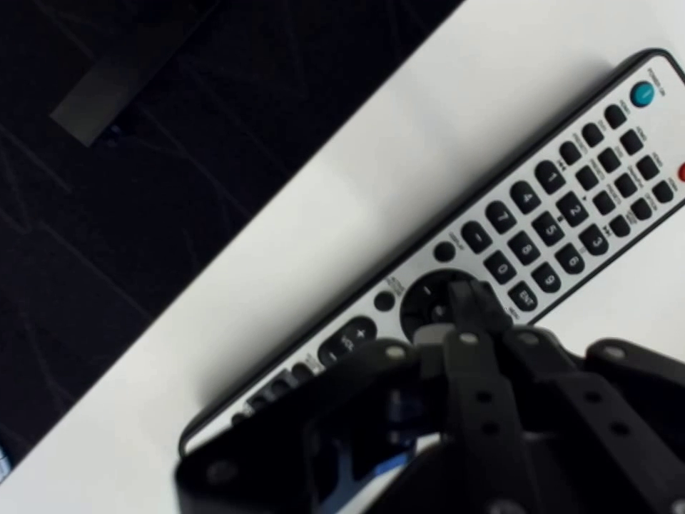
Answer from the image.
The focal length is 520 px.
### the camera and the point at (x=315, y=170) more than 9 centimetres apart?
Yes

### Tell me the distance from the viewpoint to the teal button @ (x=643, y=94). [centimeters] Round it. Use a full sentence.
The distance between the lens and the teal button @ (x=643, y=94) is 16 centimetres.

### Which is farther from the spot the photo was taken from, the point at (x=148, y=268) or the point at (x=643, y=317)? Use a full sentence.
Of the point at (x=148, y=268) and the point at (x=643, y=317), the one farther from the camera is the point at (x=148, y=268).

### hey which is further back, the point at (x=267, y=146) or the point at (x=373, y=238)
Use a full sentence.
Between the point at (x=267, y=146) and the point at (x=373, y=238), the one lying at greater depth is the point at (x=267, y=146).

### Pick the farther one: the point at (x=138, y=420) or the point at (x=36, y=328). Use a full sentence.
Of the two, the point at (x=138, y=420) and the point at (x=36, y=328), the farther is the point at (x=36, y=328).

### How far is the teal button @ (x=643, y=94) located from the point at (x=148, y=268) (centimeters)? Round it. Use a full sentence.
From the teal button @ (x=643, y=94) to the point at (x=148, y=268) it is 83 centimetres.

### Now find how far the point at (x=315, y=170) is from the point at (x=138, y=420). [centimeters] Round it. Use a full sentence.
The distance from the point at (x=138, y=420) to the point at (x=315, y=170) is 11 centimetres.

